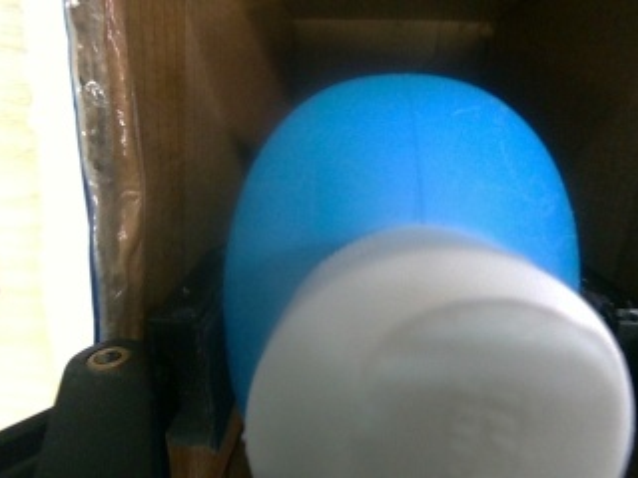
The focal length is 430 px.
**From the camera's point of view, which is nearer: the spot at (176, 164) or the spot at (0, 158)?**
the spot at (176, 164)

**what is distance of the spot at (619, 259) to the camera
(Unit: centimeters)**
7.8 centimetres

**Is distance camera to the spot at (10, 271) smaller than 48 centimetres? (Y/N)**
Y

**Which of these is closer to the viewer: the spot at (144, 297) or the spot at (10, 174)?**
the spot at (144, 297)

